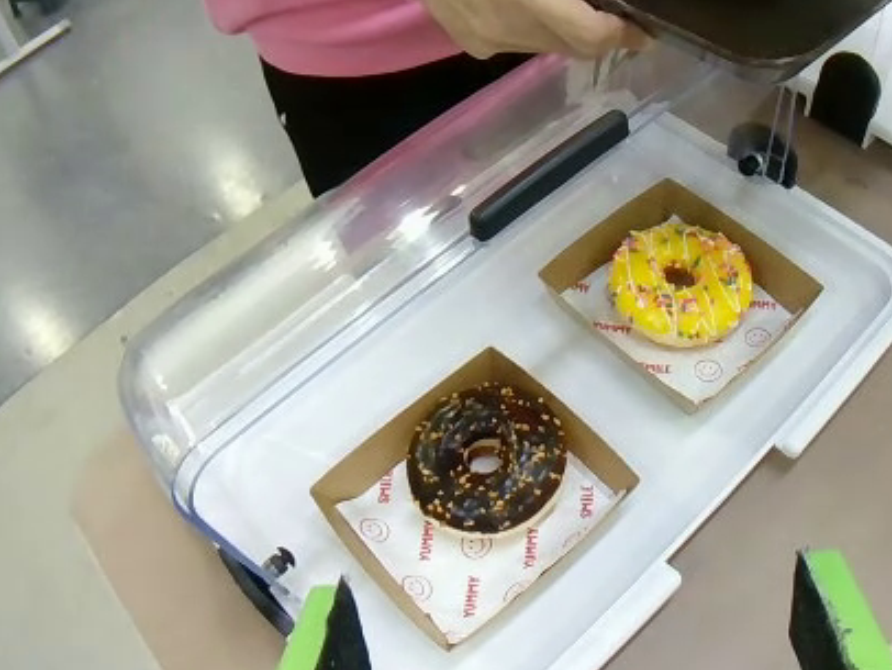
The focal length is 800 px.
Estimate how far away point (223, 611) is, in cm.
44.2
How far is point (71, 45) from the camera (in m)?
2.37
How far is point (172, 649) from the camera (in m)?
0.43
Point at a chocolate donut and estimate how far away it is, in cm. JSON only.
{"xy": [495, 422], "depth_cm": 46.3}
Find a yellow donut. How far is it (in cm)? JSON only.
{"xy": [679, 280], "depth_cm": 52.1}
